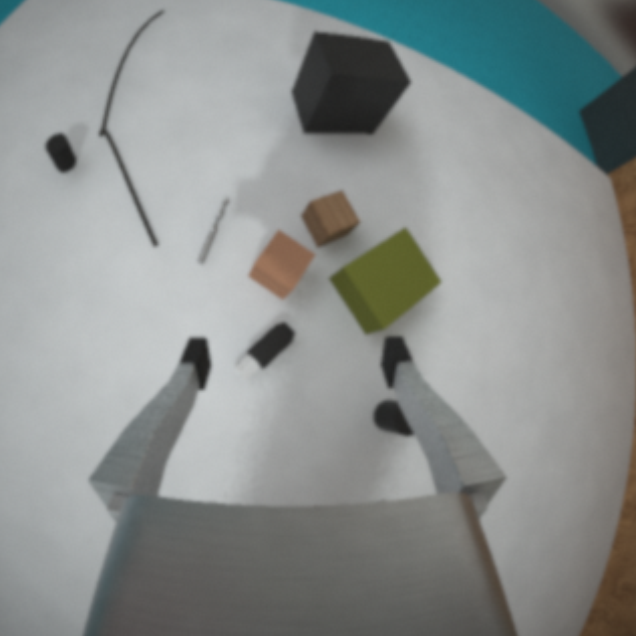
Input: how much do we shift the wrist sideways to center the fingers on the cap
In m, please.
Output: left by 0.183
Input: In which direction and by how much should the end effector translate sideways to align with the cube at (280,264)? In m, please.
Output: left by 0.010
Input: Give the vertical distance between the gripper's pointing direction and the point at (202,125) in the hand-mounted camera view. In m, please.
Output: up by 0.080
Input: how far in front of the tool tip is the block at (385,282), along the approach
In m, please.
Output: 0.127
